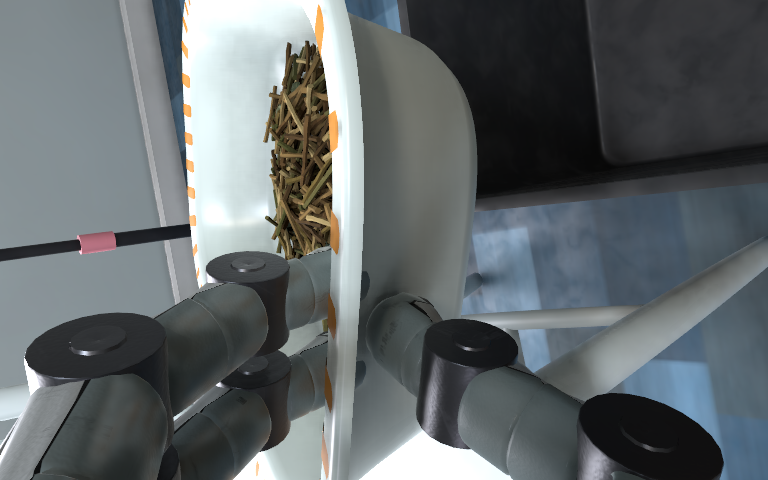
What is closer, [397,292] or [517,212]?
[397,292]

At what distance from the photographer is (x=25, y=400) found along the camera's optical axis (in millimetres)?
429

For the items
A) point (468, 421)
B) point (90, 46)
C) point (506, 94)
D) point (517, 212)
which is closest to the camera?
point (468, 421)

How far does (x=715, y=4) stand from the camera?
1.826 ft

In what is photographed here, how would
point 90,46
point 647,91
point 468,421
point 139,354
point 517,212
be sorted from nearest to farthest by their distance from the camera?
point 139,354 → point 468,421 → point 647,91 → point 517,212 → point 90,46

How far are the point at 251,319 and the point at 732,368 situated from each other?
66.8 cm

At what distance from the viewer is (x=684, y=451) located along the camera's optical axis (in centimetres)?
7.6

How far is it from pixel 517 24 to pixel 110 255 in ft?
4.660

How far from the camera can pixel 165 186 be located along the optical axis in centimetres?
169.0

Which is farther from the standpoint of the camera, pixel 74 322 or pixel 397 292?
pixel 397 292

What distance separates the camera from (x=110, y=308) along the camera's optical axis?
1.563m

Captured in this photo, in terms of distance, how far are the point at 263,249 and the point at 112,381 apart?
10.68 inches

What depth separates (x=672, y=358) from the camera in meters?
0.645

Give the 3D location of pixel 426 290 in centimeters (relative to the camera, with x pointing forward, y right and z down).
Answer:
(13.6, 1.1, 1.3)

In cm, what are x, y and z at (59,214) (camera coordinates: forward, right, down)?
(150.5, -92.6, -7.3)

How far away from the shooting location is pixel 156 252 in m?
1.664

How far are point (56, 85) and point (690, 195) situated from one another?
1.651 meters

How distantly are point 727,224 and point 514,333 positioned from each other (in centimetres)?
26.8

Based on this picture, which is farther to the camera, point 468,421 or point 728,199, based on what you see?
point 728,199

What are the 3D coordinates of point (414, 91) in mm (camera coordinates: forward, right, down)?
(124, 7, -35)

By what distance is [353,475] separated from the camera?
0.463ft

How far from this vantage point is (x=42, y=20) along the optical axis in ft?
5.020

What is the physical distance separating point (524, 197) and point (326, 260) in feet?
1.062
